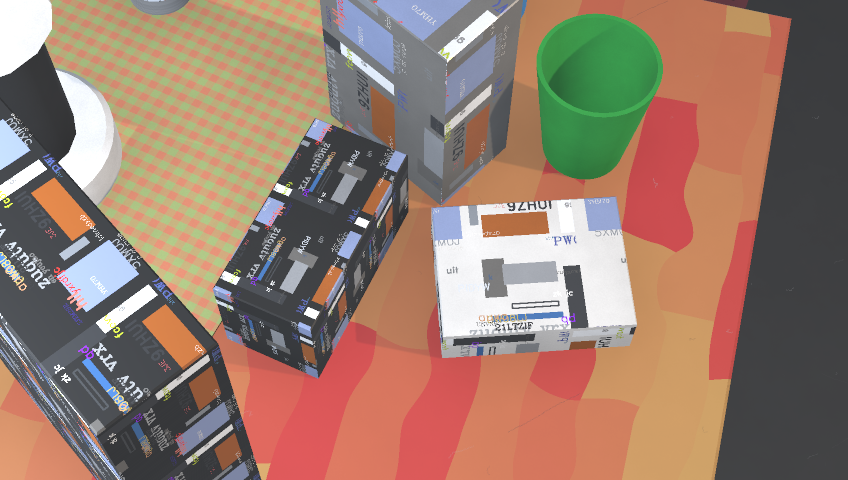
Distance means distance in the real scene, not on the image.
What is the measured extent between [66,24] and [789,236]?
1006mm

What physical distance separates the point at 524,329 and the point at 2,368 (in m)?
0.313

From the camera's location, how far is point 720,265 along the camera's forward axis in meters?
0.837

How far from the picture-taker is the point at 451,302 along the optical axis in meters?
0.787

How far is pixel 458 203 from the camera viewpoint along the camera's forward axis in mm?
857

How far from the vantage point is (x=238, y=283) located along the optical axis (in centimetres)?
75.0

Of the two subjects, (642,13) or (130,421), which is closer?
(130,421)

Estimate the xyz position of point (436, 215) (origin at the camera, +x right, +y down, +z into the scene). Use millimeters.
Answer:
(8, -15, 814)

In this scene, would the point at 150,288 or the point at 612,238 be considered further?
the point at 612,238

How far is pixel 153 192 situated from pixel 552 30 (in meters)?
0.274

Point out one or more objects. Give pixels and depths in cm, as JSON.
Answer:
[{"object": "cup", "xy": [595, 82], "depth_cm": 86.2}]

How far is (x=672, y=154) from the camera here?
0.875 m

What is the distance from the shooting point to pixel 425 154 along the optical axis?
2.679ft

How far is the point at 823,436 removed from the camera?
1511mm

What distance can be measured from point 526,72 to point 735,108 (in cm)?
14.2

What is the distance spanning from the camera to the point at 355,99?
838mm

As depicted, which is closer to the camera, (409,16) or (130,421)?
(130,421)

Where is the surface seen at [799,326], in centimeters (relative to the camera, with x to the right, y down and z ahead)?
(44.4, 10.2, 157.6)
